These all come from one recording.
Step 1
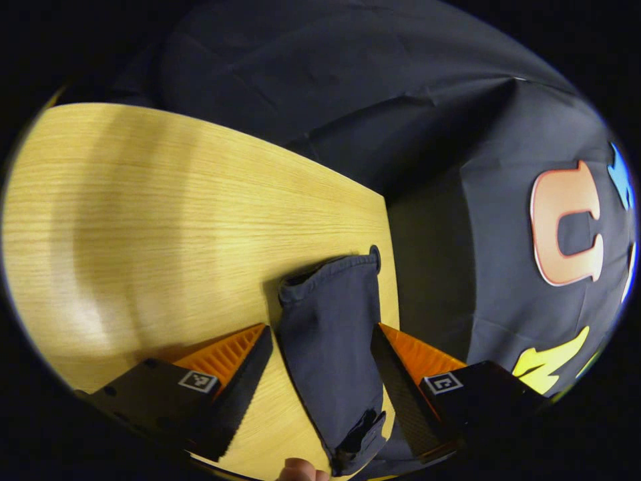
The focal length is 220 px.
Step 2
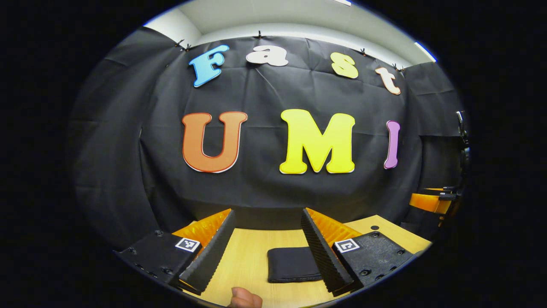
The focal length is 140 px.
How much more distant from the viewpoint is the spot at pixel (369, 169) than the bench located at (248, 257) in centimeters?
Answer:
18.0 cm
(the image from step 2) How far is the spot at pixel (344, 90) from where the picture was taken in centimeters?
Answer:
56.4 cm
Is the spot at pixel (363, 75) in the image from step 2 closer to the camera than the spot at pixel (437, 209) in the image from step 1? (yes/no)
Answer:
no
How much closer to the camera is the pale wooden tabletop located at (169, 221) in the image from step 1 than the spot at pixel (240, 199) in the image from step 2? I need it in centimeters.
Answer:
43.6 cm
